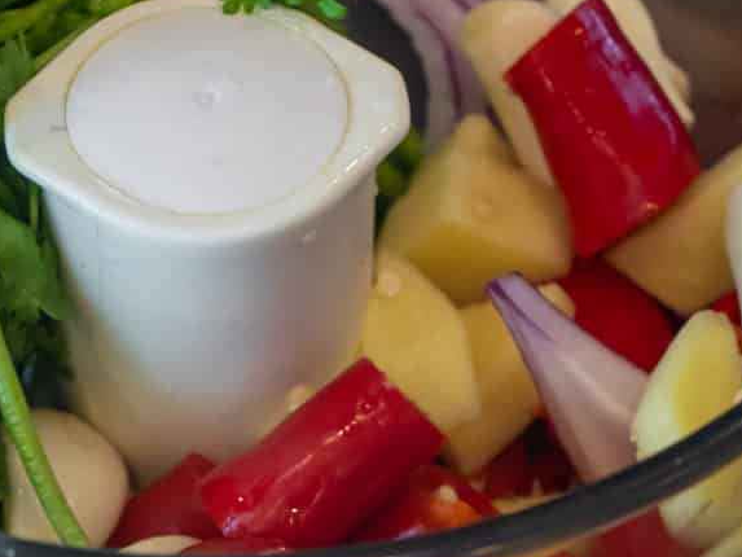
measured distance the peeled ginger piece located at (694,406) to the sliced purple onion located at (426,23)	11 cm
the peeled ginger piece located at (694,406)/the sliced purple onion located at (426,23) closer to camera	The peeled ginger piece
